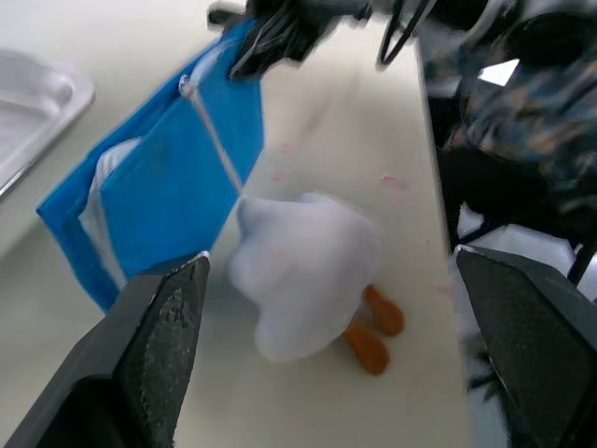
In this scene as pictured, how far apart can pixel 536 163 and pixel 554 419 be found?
940 mm

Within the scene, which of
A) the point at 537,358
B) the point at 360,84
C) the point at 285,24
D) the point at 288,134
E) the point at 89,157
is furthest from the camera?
the point at 360,84

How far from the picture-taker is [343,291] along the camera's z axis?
0.615 ft

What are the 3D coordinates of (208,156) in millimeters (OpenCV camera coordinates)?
(-51, -36, 202)

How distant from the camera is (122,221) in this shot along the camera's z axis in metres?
0.143

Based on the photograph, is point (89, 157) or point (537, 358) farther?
point (89, 157)

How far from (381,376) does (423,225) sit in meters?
0.123

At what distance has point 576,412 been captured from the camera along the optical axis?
0.060 m

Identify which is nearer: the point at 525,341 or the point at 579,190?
the point at 525,341

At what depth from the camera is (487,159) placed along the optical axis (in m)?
0.878

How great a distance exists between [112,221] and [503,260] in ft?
0.427

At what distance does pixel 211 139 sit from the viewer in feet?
0.663

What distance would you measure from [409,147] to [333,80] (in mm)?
126

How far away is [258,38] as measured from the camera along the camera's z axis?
0.221 m

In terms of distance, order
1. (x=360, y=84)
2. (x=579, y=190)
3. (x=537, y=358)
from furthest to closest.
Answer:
(x=579, y=190), (x=360, y=84), (x=537, y=358)

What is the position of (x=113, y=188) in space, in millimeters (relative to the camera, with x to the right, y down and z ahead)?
(-70, -12, 135)

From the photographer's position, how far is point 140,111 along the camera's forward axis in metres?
0.156

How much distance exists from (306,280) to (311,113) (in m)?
0.211

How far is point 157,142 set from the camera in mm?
156

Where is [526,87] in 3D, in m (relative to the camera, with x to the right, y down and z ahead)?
(0.536, -0.317, 0.860)

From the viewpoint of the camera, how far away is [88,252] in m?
0.143

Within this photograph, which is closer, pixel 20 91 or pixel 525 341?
pixel 525 341

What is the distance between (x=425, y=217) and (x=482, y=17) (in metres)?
0.174
